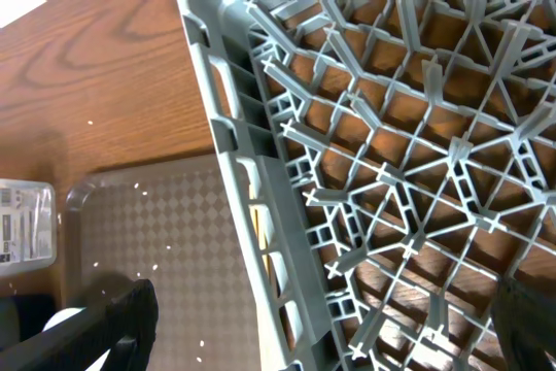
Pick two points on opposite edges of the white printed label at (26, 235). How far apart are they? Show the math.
Actual size ≈ 8.7 cm
Edges: (26, 190), (26, 260)
Apparent size = 260 − 190 = 70 px
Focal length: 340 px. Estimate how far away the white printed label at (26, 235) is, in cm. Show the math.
Depth = focal length × actual size ÷ apparent size = 340 × 8.7 ÷ 70 = 42.3 cm
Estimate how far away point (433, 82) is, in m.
0.23
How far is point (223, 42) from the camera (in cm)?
30.4
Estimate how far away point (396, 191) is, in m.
0.29
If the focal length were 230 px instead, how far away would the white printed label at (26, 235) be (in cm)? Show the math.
Depth = focal length × actual size ÷ apparent size = 230 × 8.7 ÷ 70 = 28.6 cm
